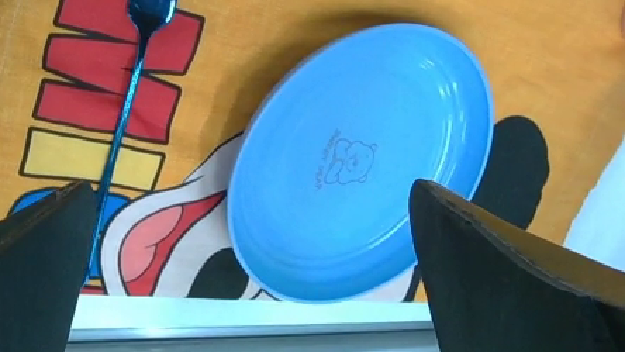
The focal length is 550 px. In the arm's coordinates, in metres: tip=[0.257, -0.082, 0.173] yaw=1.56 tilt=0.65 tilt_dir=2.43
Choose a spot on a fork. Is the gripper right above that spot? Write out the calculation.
Fork: at (142, 64)
Going straight down, the gripper lands at: (119, 53)
Gap right in the image: about 0.011 m
Gap up in the image: about -0.007 m
Image right, in the arm's axes = (cos(yaw), sin(yaw)) = (cos(1.56), sin(1.56)) = (0.011, 1.000)
Image up, in the arm's axes = (-sin(yaw), cos(yaw)) = (-1.000, 0.011)
Move = gap right * image right + gap up * image up = 0.011 * (0.011, 1.000) + (-0.007) * (-1.000, 0.011) = (0.007, 0.011) m
Goal = tip + move = (0.257, -0.082) + (0.007, 0.011) = (0.264, -0.071) m
Length of the move = sqrt(0.007^2 + 0.011^2) = 0.013 m
Lined up (within 0.02 m)? 0.013 < 0.02, so yes
